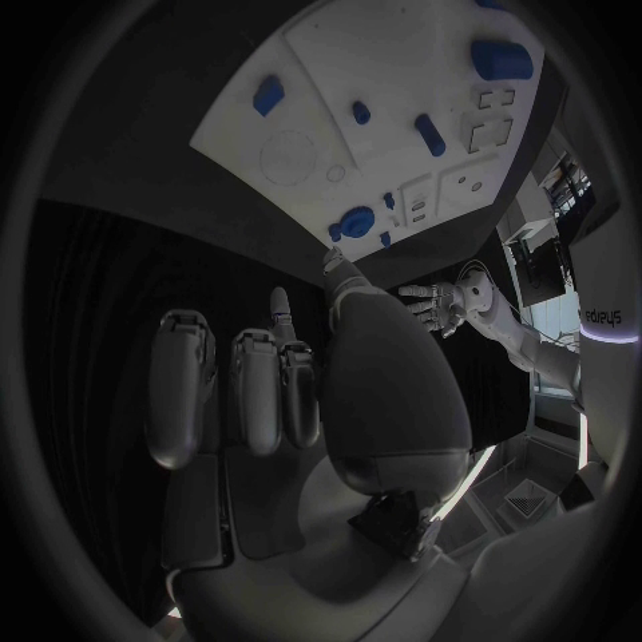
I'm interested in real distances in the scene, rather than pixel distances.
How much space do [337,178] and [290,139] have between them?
7.8 cm

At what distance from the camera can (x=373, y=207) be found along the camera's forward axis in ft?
0.878

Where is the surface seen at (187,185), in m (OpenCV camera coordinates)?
(-0.151, -0.126, 0.154)

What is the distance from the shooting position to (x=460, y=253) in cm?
52.0

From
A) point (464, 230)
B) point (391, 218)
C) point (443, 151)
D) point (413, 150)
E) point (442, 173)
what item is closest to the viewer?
point (443, 151)

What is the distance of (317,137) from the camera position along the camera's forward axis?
0.485ft

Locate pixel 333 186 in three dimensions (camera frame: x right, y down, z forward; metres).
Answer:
(0.022, -0.143, 0.214)

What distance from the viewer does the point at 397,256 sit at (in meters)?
0.468

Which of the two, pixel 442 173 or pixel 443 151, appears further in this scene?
pixel 442 173

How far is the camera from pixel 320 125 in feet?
0.446

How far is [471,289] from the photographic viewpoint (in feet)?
1.137

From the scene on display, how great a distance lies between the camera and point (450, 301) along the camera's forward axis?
14.66 inches

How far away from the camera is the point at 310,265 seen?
16.36 inches

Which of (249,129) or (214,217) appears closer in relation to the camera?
(249,129)

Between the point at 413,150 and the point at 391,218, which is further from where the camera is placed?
the point at 391,218

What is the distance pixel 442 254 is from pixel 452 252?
4.3 centimetres

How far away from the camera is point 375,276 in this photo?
584 millimetres

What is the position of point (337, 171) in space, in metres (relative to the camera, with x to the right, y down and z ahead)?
(0.026, -0.147, 0.194)

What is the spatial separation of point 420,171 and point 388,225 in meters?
0.122

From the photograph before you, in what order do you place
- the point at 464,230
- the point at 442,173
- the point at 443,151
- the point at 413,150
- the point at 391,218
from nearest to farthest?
the point at 443,151
the point at 413,150
the point at 442,173
the point at 391,218
the point at 464,230

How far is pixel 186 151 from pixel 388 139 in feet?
0.686

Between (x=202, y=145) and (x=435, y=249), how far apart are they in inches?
22.87

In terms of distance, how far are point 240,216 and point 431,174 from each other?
0.939 feet
